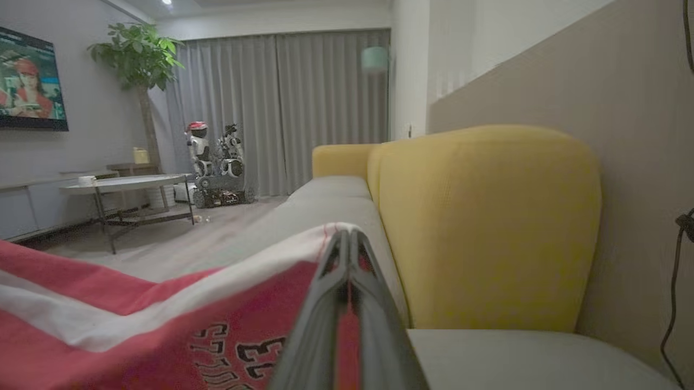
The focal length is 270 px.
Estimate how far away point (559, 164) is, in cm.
42.8
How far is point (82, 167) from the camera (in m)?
2.355
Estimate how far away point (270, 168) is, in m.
3.703
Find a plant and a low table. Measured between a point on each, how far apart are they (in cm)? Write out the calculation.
Plant: pixel (136, 54), depth ≈ 259.0 cm
Low table: pixel (125, 184), depth ≈ 176.5 cm
Gap across the image ≈ 155.1 cm
Depth gap = 259.0 - 176.5 = 82.5 cm
Total distance = √(gap across the image² + depth gap²) = √(155.1² + 82.5²) = 175.7 cm
